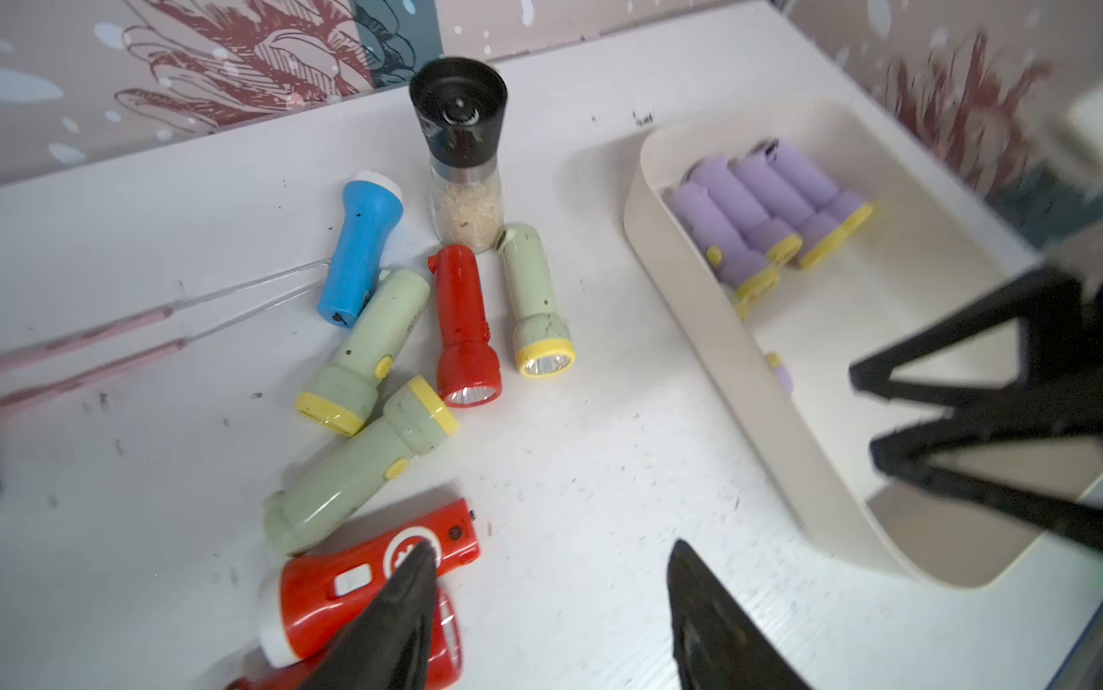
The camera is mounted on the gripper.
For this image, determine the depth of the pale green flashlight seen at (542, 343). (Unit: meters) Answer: 0.28 meters.
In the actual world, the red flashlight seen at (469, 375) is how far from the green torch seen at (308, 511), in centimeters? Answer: 12 centimeters.
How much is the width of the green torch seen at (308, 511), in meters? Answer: 0.04 meters.
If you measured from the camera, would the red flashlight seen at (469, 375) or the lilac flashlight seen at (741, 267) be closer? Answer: The red flashlight.
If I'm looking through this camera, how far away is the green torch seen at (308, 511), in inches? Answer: 9 inches.
